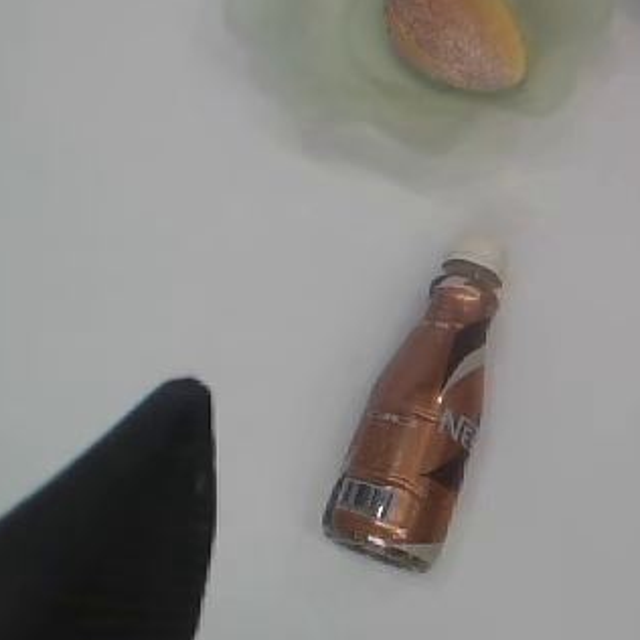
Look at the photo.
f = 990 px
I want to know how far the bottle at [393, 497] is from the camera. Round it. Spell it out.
Forty-five centimetres.
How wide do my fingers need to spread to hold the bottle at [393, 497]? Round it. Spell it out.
Five centimetres.
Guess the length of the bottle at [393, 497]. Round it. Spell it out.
Sixteen centimetres.
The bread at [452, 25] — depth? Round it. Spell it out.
Fifty-five centimetres.
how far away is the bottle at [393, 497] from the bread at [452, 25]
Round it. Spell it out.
Twenty-five centimetres.
